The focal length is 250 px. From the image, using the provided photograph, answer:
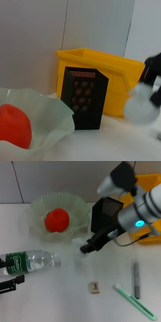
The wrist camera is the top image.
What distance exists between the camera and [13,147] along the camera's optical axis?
0.30 meters

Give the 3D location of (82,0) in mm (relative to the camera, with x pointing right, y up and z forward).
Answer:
(7, 214, 658)

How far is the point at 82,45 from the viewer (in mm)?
720

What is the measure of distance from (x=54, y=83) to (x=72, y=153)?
28.0 centimetres

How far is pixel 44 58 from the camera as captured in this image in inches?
23.55

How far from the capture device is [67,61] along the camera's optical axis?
1.963ft

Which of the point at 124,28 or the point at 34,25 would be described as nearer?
the point at 34,25

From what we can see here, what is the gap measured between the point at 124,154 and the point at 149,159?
45 millimetres

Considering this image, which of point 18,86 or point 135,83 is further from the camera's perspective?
point 135,83

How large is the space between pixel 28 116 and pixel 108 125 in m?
0.17

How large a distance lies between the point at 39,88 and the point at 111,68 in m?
0.19

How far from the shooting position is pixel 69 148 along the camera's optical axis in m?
0.42

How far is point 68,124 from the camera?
1.290 ft

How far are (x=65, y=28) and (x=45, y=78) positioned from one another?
0.451 ft

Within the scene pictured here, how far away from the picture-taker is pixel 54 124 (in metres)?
0.45

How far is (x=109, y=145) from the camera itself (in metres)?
0.45

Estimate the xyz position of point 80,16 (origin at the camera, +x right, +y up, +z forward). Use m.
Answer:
(0.000, 0.174, 0.670)

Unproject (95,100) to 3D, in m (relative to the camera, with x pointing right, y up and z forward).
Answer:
(0.028, -0.039, 0.476)

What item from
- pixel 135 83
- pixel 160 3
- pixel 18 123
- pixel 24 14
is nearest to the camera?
pixel 18 123

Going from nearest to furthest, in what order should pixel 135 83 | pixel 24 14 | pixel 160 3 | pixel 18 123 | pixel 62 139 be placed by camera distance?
pixel 18 123
pixel 62 139
pixel 24 14
pixel 135 83
pixel 160 3

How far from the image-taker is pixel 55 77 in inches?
25.85

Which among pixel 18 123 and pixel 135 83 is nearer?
pixel 18 123

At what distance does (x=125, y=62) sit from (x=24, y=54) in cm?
27.0
